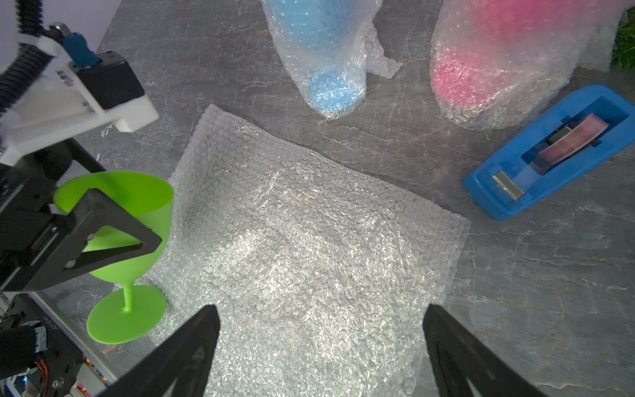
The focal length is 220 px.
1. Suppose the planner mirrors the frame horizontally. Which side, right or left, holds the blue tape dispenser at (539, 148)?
Left.
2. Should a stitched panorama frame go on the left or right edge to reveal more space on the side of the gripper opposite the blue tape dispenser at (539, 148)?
Left.
